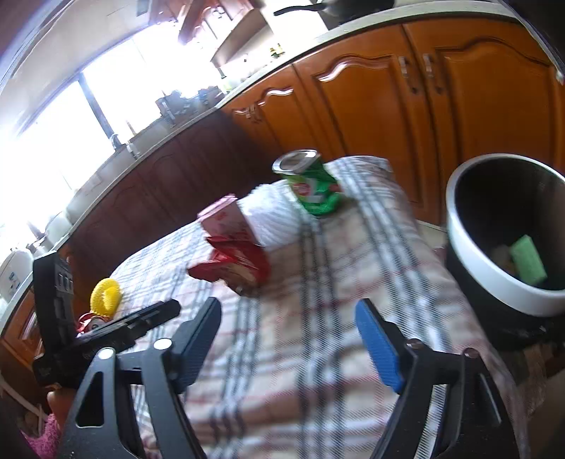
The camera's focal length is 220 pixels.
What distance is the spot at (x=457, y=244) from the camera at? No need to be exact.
0.15 metres

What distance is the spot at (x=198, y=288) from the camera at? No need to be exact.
0.28 metres

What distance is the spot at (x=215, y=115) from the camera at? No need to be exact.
1.29 metres

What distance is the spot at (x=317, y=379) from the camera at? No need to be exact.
0.12 metres

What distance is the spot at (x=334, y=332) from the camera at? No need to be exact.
0.16 metres

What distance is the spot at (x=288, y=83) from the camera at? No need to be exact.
0.70 metres

